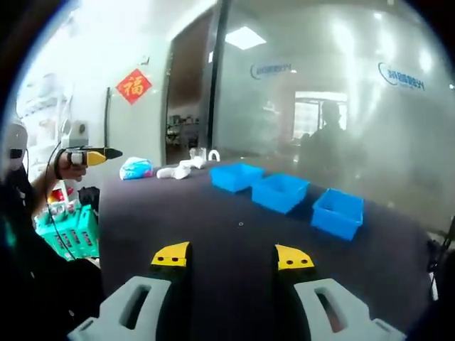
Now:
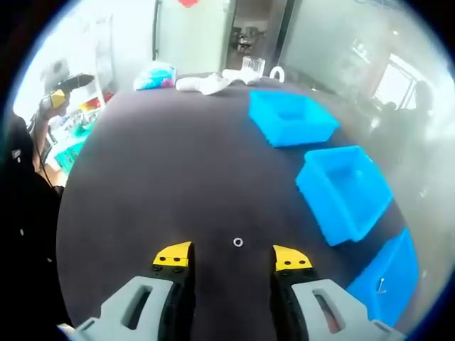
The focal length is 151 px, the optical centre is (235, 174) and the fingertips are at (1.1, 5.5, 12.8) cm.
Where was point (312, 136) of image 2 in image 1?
[251, 179]
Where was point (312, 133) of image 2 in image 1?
[250, 177]
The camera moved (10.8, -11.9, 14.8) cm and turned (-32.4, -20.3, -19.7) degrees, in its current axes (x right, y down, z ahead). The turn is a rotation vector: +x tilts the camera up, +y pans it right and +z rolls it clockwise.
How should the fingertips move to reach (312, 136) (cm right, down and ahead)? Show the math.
In image 1: (251, 179)
Lens distortion: too large to triangulate
Depth ≈ 24.8 cm
Right of the camera ≈ 14.2 cm
Down from the camera ≈ -7.2 cm
From the fingertips = (right, down, depth) − fingertips = (14.2, -7.2, 24.8) − (1.1, 5.5, 12.8) = (13.1, -12.7, 12.0) cm
Between the fingers? no
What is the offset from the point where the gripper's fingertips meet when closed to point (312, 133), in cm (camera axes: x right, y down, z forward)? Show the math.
In image 1: (250, 177)
Lens distortion: too large to triangulate
Depth ≈ 24.2 cm
Right of the camera ≈ 14.0 cm
Down from the camera ≈ -7.6 cm
From the fingertips = (right, down, depth) − fingertips = (14.0, -7.6, 24.2) − (1.1, 5.5, 12.8) = (12.9, -13.1, 11.4) cm
Between the fingers? no
